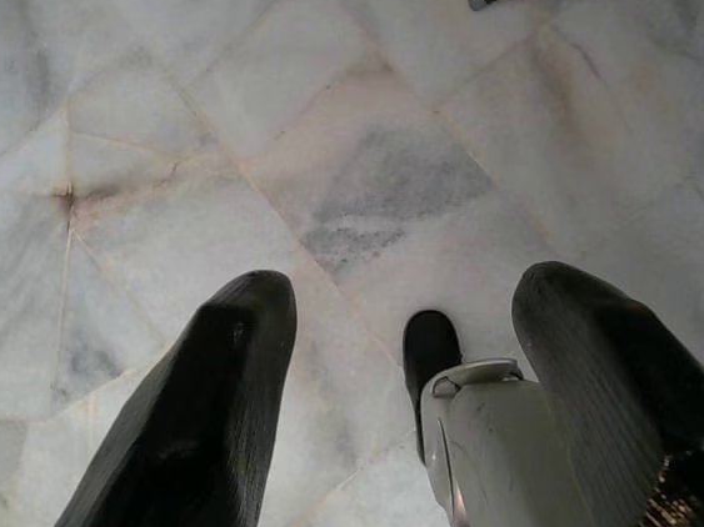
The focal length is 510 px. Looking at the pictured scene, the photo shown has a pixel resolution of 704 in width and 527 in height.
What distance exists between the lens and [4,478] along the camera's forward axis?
0.722 m

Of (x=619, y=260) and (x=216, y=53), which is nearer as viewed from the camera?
(x=619, y=260)

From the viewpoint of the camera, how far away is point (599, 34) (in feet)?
2.234

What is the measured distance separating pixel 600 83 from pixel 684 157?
0.149m

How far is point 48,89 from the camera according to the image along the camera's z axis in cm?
76.9

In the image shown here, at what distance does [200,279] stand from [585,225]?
1.713ft

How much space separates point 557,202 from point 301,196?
0.342 meters

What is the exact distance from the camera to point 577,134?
0.670 m

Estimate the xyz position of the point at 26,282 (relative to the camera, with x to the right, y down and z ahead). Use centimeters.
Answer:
(-46.3, 2.7, 74.3)

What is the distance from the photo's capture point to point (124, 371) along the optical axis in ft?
2.333

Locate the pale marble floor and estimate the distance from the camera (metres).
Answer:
(379,190), 0.692 metres

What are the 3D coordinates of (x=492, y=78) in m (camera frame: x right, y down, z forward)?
(0.194, -0.256, 0.690)

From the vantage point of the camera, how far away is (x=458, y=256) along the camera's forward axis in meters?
0.672

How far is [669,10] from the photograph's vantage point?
676mm

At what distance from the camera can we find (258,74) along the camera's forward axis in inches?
28.63

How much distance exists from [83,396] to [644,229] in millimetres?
788
